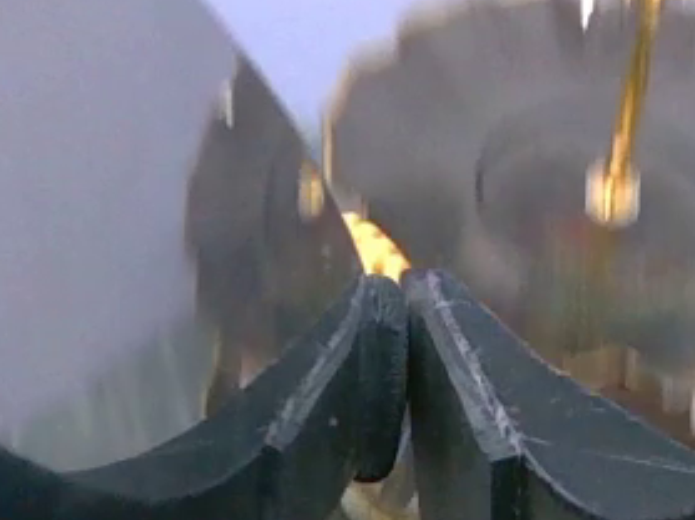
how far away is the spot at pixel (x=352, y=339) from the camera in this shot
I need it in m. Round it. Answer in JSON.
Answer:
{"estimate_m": 0.12}
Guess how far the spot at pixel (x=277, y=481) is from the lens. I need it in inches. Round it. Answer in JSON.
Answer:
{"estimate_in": 3}
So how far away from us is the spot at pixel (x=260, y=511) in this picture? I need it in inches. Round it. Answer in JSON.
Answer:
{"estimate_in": 3}
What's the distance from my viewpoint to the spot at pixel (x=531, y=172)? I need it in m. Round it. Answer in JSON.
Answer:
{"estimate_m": 0.35}
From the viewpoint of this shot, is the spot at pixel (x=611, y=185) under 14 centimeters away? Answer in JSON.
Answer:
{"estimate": false}
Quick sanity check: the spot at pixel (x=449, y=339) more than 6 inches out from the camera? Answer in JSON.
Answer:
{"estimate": false}
